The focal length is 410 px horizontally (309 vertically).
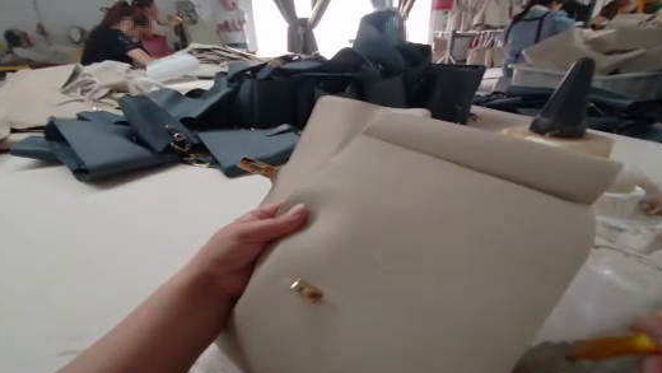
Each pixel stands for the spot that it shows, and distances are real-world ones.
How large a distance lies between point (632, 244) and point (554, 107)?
0.26m

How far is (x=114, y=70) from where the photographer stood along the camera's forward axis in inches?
80.16

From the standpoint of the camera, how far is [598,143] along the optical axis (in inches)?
23.18

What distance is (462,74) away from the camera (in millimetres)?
954

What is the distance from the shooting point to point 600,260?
46.8 centimetres

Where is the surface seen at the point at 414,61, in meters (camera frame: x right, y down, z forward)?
(0.179, -0.361, 0.882)

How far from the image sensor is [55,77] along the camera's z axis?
1.33 m

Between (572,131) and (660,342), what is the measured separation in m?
0.45

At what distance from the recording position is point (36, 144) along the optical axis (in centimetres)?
83.2

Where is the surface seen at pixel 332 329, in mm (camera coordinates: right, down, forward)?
(0, 119, 256)

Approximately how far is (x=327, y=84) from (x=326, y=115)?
16.03 inches

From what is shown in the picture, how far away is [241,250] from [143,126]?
0.60 meters

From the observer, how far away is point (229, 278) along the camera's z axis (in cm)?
30.3

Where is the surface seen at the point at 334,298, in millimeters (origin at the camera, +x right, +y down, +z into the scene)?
(1, 98, 268)

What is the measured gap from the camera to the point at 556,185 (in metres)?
0.32

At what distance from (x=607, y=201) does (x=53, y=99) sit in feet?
4.44

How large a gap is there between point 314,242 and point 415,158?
0.420 ft

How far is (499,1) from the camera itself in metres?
5.40
